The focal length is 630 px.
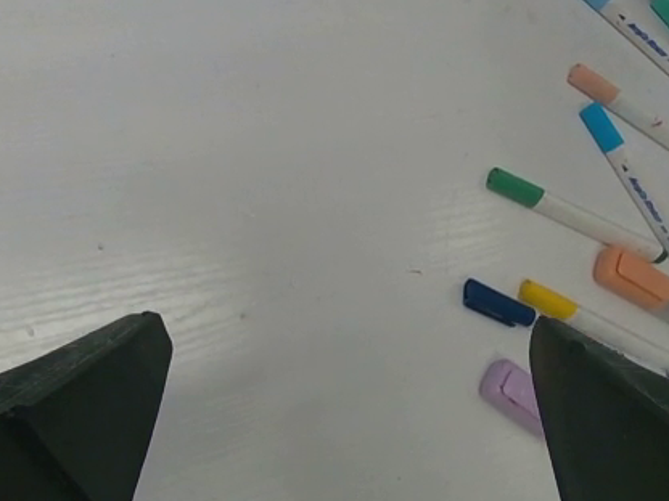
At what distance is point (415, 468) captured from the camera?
0.30 metres

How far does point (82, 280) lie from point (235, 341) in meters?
0.07

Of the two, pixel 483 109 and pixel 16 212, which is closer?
pixel 16 212

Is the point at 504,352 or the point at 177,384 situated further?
the point at 504,352

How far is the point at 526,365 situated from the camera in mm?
331

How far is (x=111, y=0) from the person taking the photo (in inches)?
11.90

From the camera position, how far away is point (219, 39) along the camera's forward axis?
315mm

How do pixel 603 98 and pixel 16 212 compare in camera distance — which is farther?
pixel 603 98

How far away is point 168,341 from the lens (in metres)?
0.15

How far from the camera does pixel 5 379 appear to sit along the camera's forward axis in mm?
102

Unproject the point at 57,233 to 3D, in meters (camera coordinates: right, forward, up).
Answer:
(-0.119, 0.276, 0.007)

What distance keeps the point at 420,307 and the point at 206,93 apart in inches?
5.87

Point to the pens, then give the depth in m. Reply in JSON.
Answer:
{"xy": [494, 302], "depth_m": 0.324}

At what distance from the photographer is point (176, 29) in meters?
0.31

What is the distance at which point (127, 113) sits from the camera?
295 millimetres

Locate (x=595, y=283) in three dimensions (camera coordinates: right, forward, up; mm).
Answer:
(150, 354, -19)

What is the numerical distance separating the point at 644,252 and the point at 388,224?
0.16m

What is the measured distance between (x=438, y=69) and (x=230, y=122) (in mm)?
122
